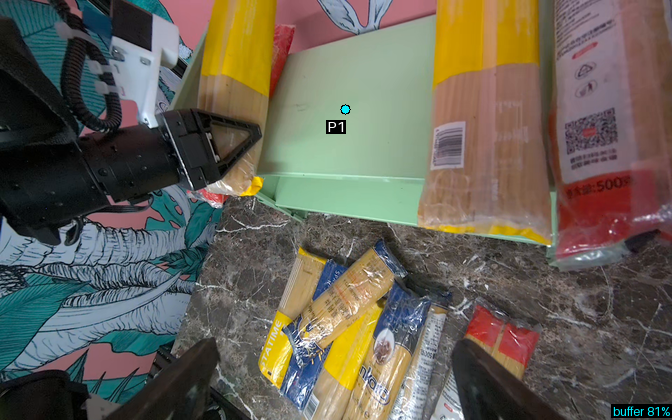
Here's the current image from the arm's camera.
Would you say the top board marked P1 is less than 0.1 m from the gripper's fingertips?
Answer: No.
